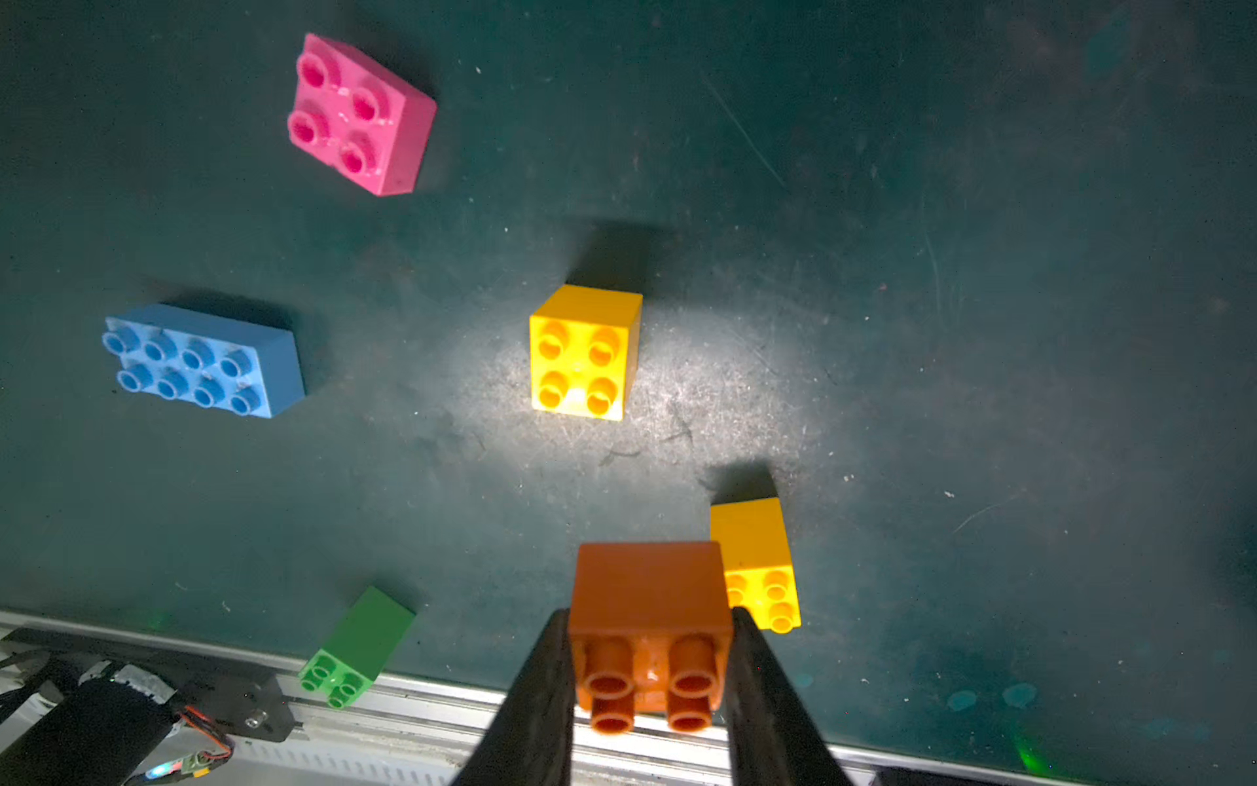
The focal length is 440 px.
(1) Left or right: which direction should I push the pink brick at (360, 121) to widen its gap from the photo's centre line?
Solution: Left
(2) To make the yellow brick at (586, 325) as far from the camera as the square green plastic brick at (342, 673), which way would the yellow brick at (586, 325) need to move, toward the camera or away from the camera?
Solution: Away from the camera
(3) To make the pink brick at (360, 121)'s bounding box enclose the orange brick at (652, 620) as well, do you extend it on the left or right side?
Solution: Right
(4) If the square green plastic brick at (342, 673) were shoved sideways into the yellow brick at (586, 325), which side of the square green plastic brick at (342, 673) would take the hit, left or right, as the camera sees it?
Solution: Right
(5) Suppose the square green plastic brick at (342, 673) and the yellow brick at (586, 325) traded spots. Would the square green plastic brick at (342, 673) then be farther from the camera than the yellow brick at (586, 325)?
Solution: No
